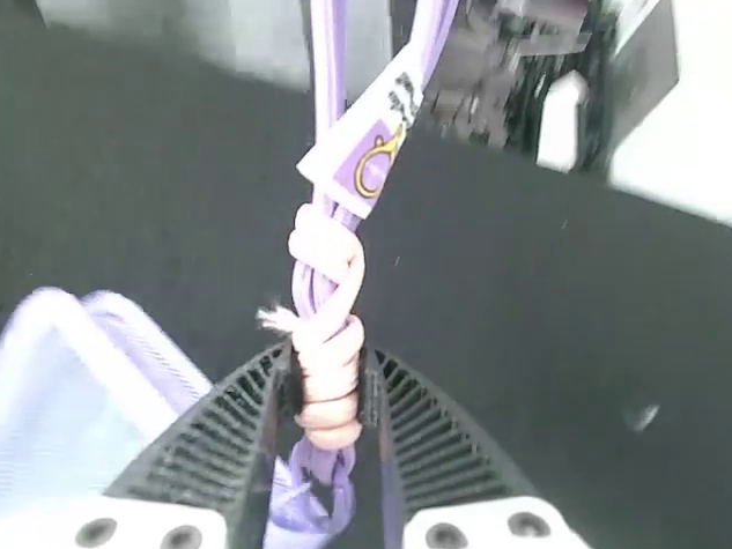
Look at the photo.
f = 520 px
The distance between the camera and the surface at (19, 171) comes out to 36 cm.
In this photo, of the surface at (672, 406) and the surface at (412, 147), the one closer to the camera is the surface at (672, 406).
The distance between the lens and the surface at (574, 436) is 32 cm.
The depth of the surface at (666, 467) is 32 cm.
